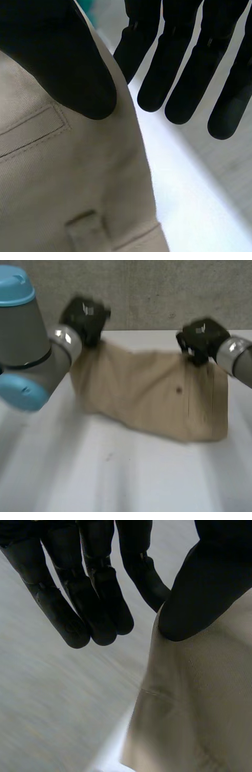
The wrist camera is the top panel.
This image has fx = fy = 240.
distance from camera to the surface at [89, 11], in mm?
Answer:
877 mm
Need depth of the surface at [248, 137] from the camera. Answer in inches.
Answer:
20.5 in
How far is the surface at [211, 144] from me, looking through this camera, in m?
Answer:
0.577 m
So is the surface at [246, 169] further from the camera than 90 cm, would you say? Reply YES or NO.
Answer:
NO
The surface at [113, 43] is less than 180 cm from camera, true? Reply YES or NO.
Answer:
YES
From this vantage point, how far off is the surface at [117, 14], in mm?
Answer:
789 mm
